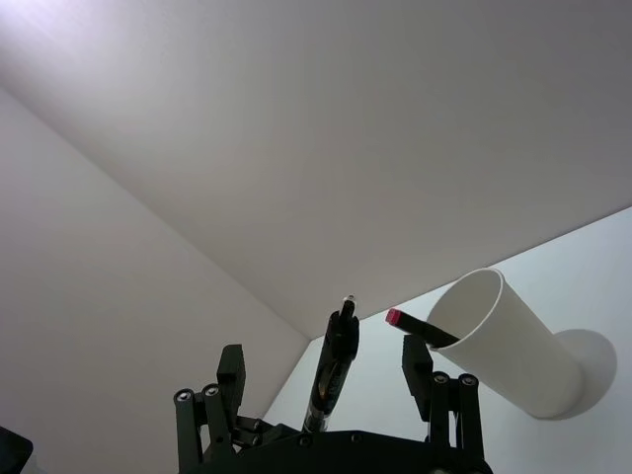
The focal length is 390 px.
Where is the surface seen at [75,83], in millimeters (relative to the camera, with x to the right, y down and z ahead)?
(-483, -313, 782)

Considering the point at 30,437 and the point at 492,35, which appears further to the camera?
the point at 30,437

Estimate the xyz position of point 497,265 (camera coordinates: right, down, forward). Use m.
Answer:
(0.265, 0.040, 0.558)

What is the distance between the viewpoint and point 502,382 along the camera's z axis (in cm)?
31.1

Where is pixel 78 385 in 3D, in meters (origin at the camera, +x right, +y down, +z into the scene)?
(-0.474, 0.299, 0.777)

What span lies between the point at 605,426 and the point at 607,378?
0.040m

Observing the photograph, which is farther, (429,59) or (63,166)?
(63,166)

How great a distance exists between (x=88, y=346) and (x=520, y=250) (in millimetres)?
832

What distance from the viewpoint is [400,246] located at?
645 mm

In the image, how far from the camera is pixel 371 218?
0.636m

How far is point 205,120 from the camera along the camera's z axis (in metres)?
0.670

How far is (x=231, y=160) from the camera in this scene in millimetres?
707

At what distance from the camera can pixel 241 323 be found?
98.0cm

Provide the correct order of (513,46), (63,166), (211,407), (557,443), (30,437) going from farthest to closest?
(63,166)
(30,437)
(513,46)
(557,443)
(211,407)

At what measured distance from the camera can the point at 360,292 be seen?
0.789m

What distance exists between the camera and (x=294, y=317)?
3.345ft

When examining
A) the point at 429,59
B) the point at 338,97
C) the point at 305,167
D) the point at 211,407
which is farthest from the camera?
the point at 305,167

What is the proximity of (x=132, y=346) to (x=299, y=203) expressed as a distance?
0.501 m

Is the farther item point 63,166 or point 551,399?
point 63,166

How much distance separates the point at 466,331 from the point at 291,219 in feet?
1.423

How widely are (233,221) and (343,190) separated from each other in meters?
0.314

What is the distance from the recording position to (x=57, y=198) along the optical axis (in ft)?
2.896

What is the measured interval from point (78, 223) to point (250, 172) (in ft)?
1.539
